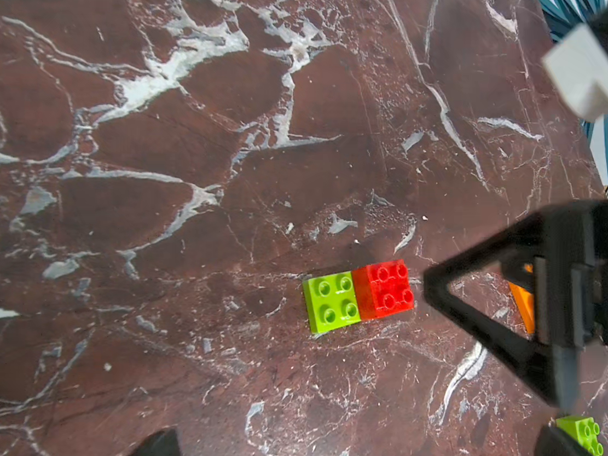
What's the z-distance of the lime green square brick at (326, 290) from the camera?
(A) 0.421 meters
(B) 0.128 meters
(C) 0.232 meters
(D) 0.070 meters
(C) 0.232 meters
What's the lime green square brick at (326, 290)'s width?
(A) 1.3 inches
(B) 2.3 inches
(A) 1.3 inches
